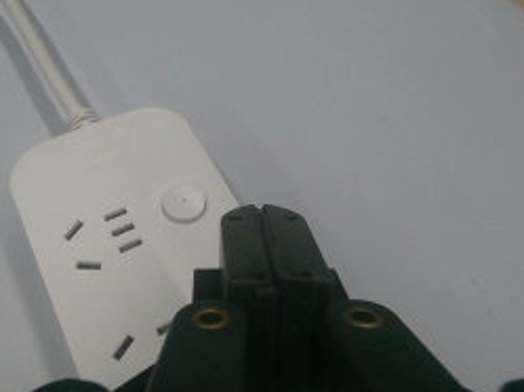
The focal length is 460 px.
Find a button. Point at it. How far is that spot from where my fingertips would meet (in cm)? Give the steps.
Where the fingertips would meet: pixel (245, 241), depth ≈ 11.2 cm
Button: pixel (184, 203), depth ≈ 15.4 cm
Forward = object depth - fingertip depth = 15.4 - 11.2 = 4.2 cm
Right of the fingertips ≈ -1.7 cm
Down from the fingertips ≈ -1.0 cm
Total distance = √(forward² + right² + down²) = √(4.2² + (-1.7)² + (-1.0)²) = 4.6 cm
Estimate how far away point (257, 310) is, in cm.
7.2
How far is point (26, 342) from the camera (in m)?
0.162
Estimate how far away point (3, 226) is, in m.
0.184
